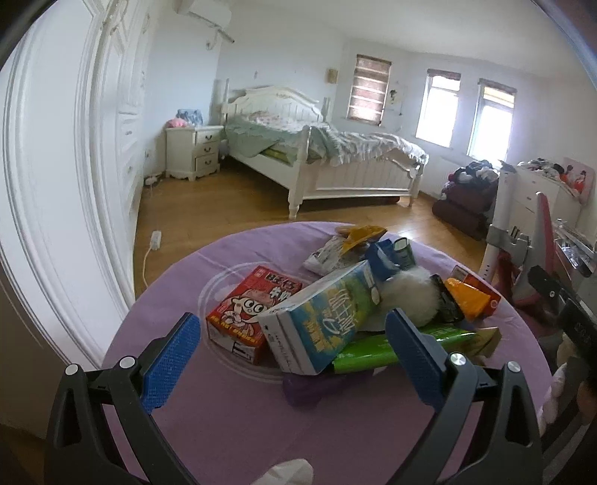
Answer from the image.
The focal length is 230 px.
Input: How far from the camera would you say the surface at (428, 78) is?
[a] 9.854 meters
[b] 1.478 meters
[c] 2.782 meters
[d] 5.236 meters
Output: [c] 2.782 meters
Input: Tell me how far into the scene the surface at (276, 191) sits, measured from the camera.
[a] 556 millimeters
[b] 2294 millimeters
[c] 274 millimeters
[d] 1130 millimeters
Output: [b] 2294 millimeters
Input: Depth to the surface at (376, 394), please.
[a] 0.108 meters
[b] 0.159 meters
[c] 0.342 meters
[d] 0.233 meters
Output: [b] 0.159 meters
